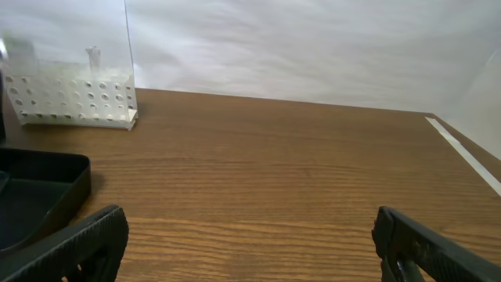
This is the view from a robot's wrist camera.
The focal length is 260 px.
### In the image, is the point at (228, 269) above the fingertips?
no

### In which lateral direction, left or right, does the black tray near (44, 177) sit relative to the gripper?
left

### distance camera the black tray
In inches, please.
12.6

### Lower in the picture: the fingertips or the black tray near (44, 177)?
the fingertips

